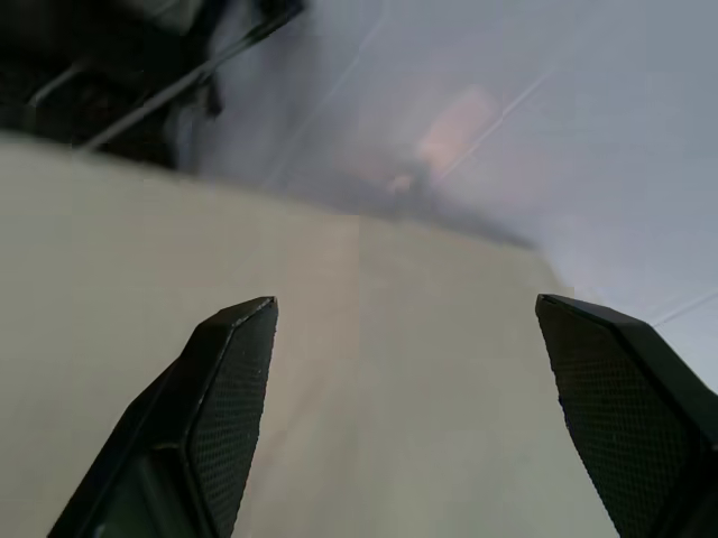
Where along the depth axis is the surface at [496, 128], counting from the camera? 75.9 centimeters
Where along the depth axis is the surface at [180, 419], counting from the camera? 6.0 centimeters
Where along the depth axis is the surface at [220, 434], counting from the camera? 6.8 centimeters
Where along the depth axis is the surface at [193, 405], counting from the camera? 6.2 centimeters
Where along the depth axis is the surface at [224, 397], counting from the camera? 7.0 centimeters
